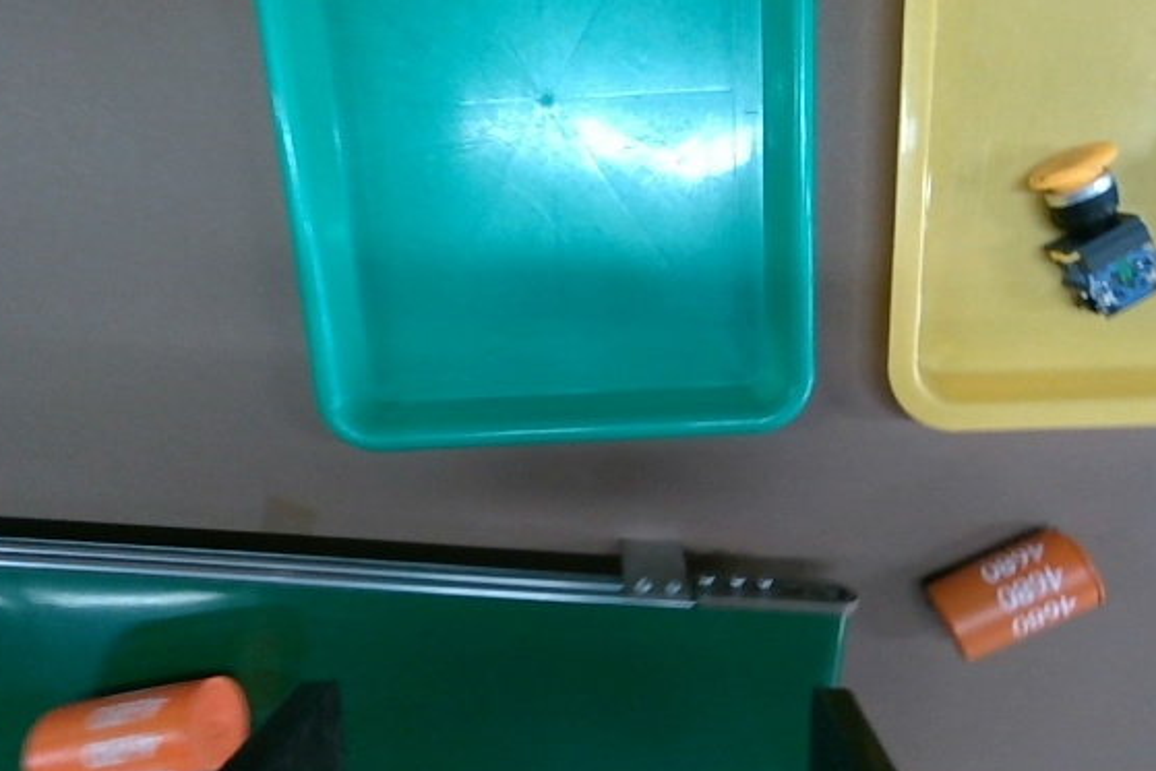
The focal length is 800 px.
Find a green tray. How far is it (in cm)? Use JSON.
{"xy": [544, 129], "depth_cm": 39.3}
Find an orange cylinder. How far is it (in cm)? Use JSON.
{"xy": [114, 745], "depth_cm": 37.3}
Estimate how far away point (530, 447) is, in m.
0.436
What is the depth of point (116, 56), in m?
0.383
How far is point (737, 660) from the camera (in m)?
0.398
